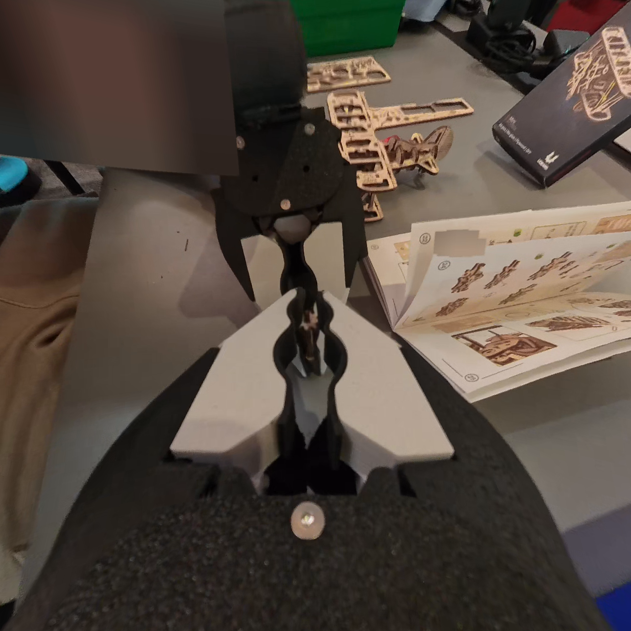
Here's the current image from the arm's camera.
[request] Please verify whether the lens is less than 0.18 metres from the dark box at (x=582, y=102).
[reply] Nope.
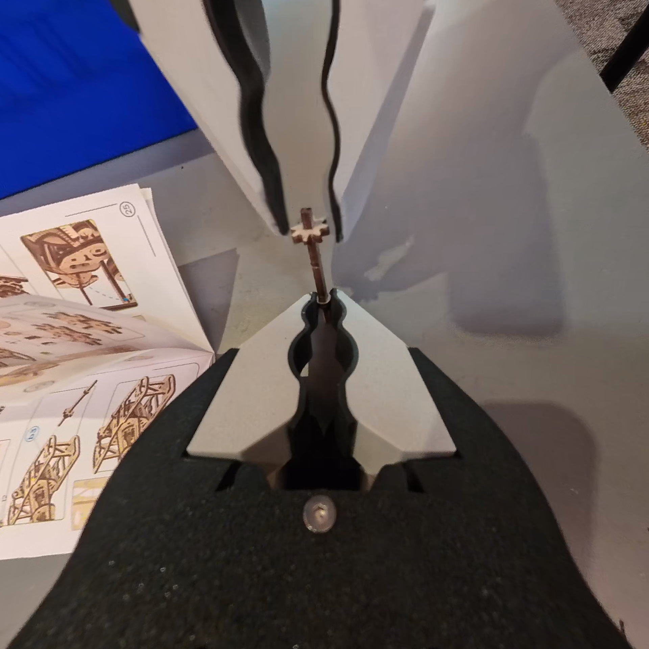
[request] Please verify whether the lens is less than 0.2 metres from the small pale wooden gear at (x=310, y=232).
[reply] Yep.
